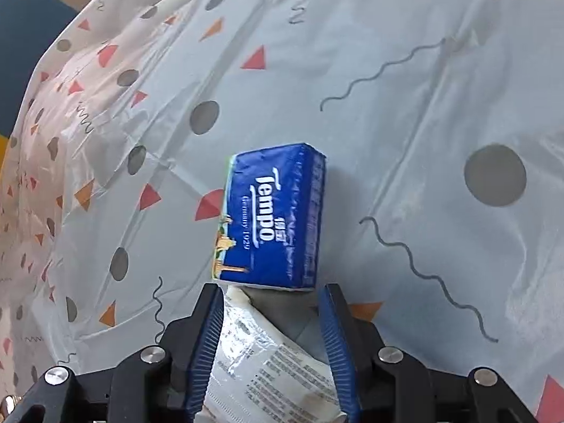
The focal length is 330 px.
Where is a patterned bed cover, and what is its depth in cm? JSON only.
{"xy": [491, 88], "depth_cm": 13.4}
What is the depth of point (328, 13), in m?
0.21
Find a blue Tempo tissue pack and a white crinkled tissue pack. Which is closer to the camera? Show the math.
Blue Tempo tissue pack: pixel (272, 221), depth ~ 15.8 cm
White crinkled tissue pack: pixel (272, 387), depth ~ 12.8 cm
Comparison: 12.8 < 15.8
Answer: white crinkled tissue pack
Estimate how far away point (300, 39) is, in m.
0.22
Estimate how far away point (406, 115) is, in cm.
15.9
